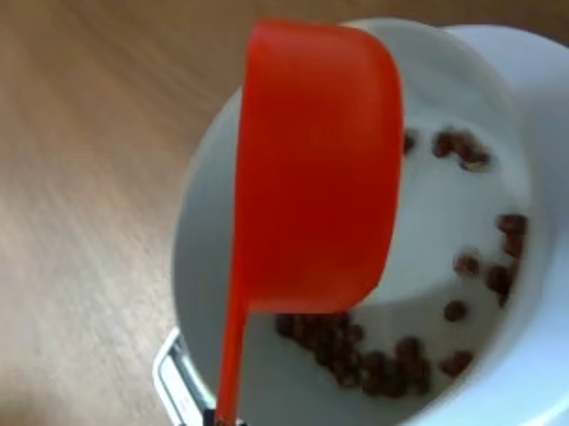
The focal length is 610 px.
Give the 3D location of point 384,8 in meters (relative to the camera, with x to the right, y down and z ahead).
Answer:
(0.045, -0.095, 0.291)

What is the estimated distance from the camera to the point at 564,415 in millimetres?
170

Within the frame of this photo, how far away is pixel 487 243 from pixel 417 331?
0.112 ft

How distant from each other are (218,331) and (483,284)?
0.274 ft

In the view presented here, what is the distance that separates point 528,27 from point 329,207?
17.8cm

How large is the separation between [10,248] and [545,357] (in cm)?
41.9

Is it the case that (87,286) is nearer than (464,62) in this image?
No

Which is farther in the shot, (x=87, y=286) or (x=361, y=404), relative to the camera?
(x=87, y=286)

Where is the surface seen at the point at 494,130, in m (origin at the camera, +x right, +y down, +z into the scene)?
(0.060, -0.023, 0.181)

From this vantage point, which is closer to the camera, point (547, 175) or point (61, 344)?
point (547, 175)

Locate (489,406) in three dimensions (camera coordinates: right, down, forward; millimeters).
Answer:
(58, 55, 176)

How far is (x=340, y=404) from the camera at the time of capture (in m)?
0.19

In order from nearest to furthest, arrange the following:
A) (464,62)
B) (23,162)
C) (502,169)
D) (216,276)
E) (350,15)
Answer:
(464,62), (502,169), (216,276), (350,15), (23,162)

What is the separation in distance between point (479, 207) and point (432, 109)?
0.113 ft

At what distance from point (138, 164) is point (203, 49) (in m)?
0.08

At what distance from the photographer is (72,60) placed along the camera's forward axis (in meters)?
0.48

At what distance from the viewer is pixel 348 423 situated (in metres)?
0.17

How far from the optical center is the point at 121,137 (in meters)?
0.41

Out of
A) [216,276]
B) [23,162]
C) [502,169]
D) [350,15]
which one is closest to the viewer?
[502,169]

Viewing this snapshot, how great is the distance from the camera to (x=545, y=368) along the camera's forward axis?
170mm

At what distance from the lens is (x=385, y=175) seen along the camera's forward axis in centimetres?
10.6

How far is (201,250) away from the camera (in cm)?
21.1

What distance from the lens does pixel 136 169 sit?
0.39 meters
